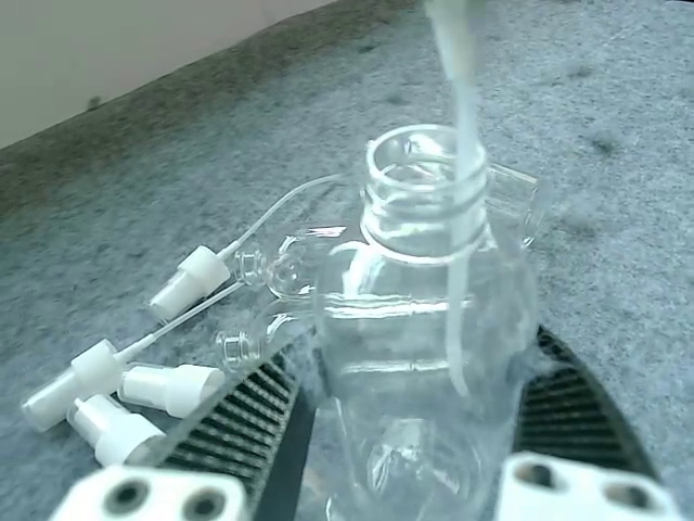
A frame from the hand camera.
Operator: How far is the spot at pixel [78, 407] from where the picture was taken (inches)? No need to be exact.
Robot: 8 inches
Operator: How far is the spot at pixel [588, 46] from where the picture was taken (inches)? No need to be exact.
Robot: 17 inches
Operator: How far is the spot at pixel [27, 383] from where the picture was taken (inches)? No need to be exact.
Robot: 9 inches
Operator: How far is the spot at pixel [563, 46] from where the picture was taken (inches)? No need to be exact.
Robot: 17 inches
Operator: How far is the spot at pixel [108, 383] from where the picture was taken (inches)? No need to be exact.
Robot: 8 inches
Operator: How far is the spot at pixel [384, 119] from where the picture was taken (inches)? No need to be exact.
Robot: 15 inches
